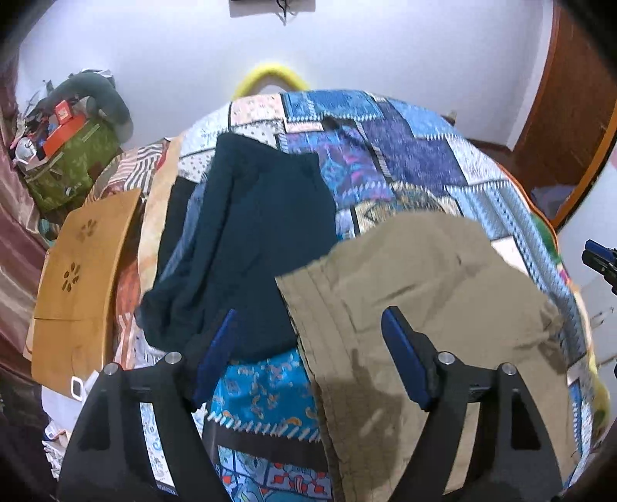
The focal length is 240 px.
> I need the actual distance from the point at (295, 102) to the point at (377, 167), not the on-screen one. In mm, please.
268 millimetres
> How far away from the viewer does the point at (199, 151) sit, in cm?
44.9 centimetres
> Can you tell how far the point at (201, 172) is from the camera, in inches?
16.8 inches
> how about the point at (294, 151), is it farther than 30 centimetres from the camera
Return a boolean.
true
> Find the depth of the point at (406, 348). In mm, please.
78 millimetres
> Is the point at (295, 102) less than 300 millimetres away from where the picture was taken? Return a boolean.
false
